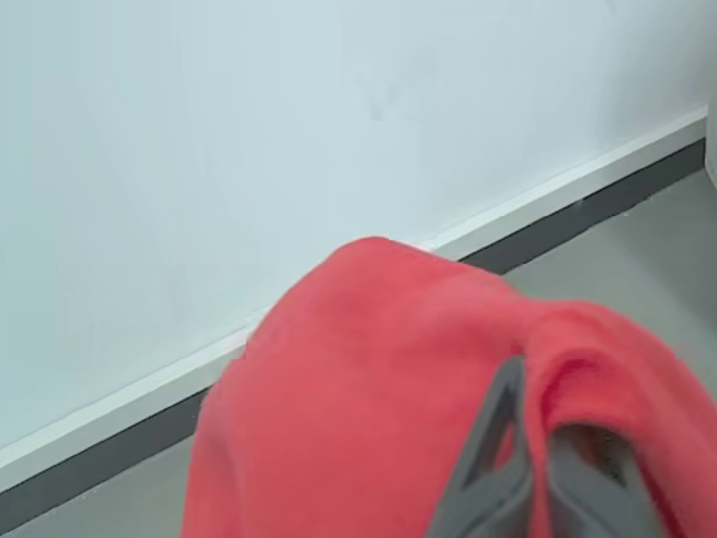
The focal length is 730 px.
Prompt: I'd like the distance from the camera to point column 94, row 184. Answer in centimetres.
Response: About 47.3 centimetres

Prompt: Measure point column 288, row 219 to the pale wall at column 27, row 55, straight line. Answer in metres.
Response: About 0.183 metres

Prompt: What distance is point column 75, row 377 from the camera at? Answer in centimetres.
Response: About 54.0 centimetres

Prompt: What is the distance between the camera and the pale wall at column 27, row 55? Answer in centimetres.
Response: About 42.2 centimetres

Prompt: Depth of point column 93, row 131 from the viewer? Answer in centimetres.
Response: About 45.6 centimetres

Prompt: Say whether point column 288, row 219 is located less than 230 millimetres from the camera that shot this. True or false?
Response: False

